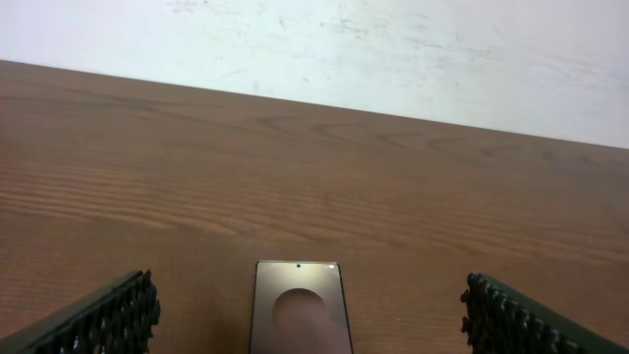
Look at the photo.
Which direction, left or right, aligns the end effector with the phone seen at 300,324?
Left

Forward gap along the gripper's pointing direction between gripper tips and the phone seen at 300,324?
Roughly 0.108 m

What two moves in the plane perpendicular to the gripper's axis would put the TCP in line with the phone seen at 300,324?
0.013 m left, then 0.147 m down

